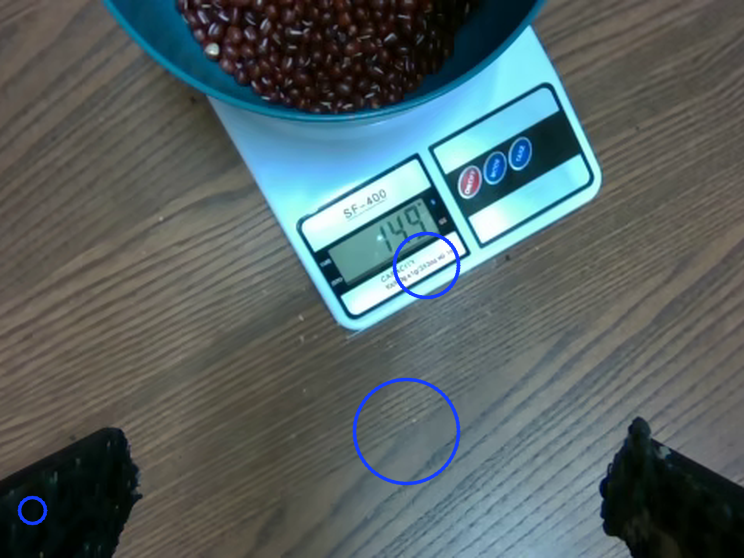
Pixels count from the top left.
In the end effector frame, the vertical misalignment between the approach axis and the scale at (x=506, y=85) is 5.0 centimetres up.
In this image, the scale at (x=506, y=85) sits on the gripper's right.
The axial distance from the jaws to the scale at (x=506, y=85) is 18.7 centimetres.
